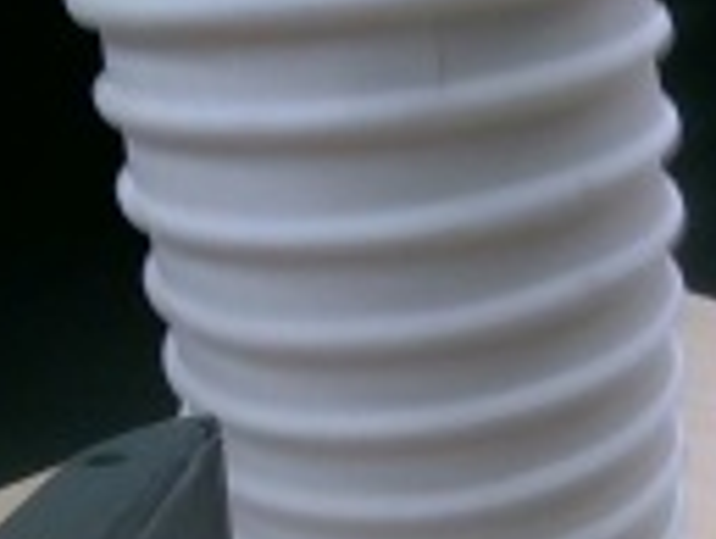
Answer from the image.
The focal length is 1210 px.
The picture puts the surface at (296, 475) at a depth of 18.0 centimetres.
When the surface at (180, 463) and the surface at (69, 247) are compared by distance to the camera, the closer is the surface at (180, 463).
The surface at (430, 380) has a depth from the camera of 17.2 centimetres.
Relative to the camera, the surface at (657, 352) sits at a depth of 18.8 centimetres.
